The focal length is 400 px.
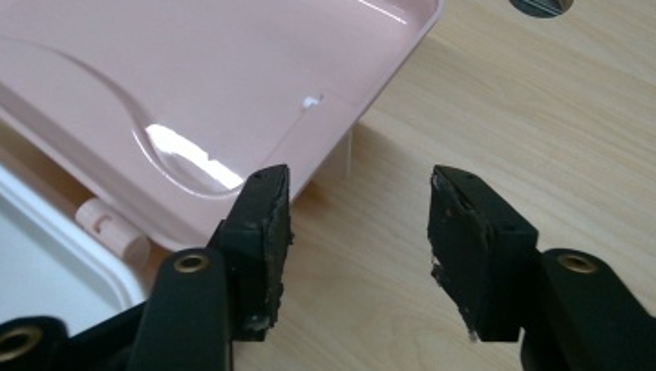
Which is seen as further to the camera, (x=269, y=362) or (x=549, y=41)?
(x=549, y=41)

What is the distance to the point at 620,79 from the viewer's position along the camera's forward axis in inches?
10.23

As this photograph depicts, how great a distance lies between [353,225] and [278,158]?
104 mm

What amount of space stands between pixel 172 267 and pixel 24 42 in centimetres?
17.0

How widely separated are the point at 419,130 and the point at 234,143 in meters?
0.14

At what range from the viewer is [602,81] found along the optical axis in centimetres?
26.0

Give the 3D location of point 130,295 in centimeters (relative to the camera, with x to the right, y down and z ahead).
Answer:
(-4.8, 2.6, 9.6)

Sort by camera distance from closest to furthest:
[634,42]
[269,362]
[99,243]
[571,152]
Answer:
[99,243]
[269,362]
[571,152]
[634,42]

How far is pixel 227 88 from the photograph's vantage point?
16.7 centimetres

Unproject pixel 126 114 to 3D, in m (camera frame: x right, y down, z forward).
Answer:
(-0.080, -0.028, 0.157)

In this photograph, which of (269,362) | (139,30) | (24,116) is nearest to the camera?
(24,116)

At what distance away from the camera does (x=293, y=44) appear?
178 mm

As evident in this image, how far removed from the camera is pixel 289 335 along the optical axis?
0.22 m

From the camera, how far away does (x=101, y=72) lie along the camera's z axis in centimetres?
16.8

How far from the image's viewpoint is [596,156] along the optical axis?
244 millimetres

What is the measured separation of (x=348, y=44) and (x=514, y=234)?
0.13 metres

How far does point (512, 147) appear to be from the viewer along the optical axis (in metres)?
0.25

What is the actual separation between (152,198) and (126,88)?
0.189 feet

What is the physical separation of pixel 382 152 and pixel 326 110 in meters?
0.11

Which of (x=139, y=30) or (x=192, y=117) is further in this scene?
(x=139, y=30)

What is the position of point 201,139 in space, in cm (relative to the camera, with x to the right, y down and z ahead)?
(-5.0, -1.8, 15.5)

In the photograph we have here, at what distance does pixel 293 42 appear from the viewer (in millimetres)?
178

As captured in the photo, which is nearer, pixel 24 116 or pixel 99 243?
pixel 99 243
